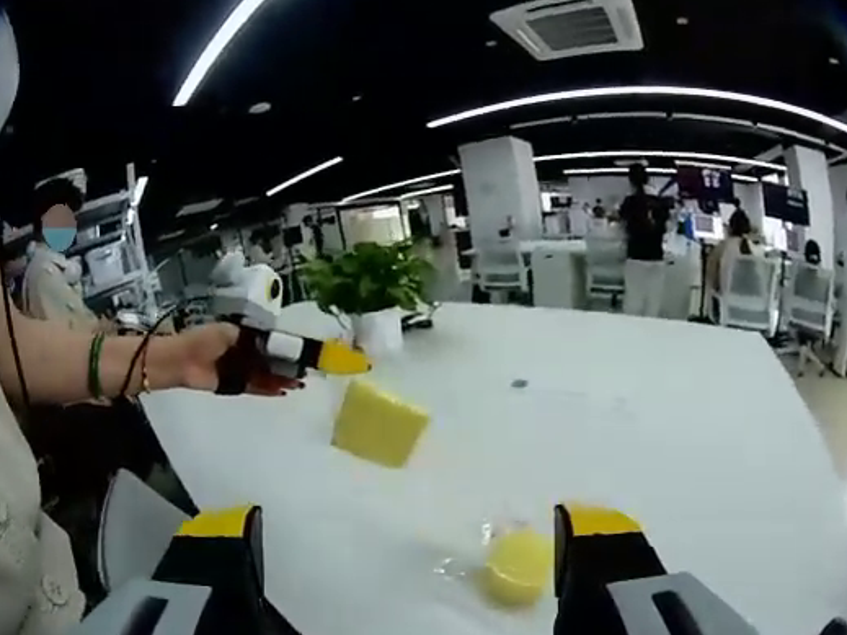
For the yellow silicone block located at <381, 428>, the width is 76 mm.
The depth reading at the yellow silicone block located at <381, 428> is 318 mm.
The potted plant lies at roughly 895 mm from the camera.
